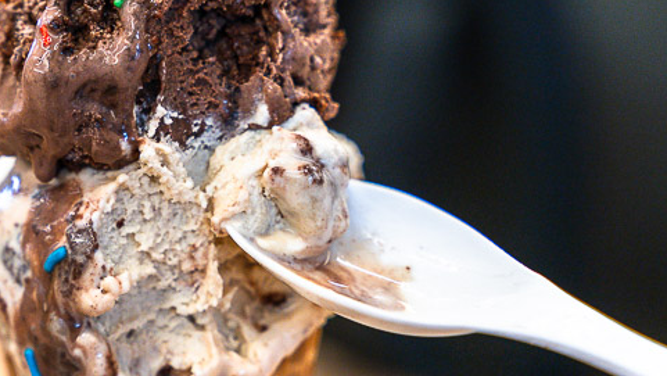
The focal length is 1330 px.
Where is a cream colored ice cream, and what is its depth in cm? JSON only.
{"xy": [162, 268], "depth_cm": 21.1}
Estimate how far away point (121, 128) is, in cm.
20.7
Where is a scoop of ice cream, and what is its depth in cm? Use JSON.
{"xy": [137, 11], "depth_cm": 20.4}
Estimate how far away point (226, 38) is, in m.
0.216
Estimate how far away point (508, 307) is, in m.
0.205
